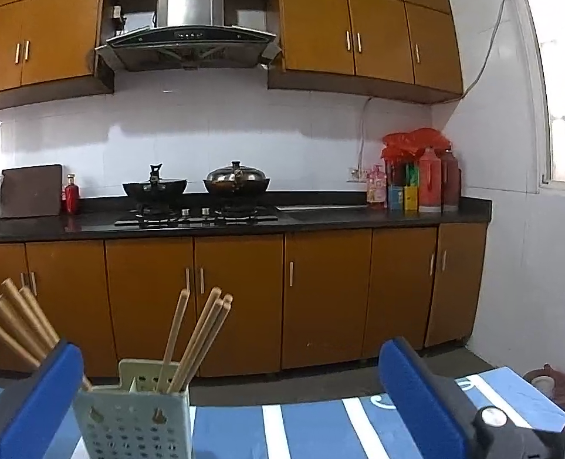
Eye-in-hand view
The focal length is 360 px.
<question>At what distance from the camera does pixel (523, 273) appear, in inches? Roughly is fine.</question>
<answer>Roughly 60 in from the viewpoint.</answer>
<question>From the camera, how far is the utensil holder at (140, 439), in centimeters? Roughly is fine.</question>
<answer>33 cm, roughly.</answer>
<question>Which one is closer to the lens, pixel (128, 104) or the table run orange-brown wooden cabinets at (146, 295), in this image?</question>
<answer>Pretty sure it's the table run orange-brown wooden cabinets at (146, 295).</answer>
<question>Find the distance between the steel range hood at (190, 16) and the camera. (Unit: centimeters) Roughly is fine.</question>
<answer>Close to 154 cm.</answer>
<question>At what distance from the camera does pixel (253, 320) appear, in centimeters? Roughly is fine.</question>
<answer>Approximately 156 cm.</answer>
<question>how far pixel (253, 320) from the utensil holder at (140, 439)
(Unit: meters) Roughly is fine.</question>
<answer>Approximately 1.25 m.</answer>
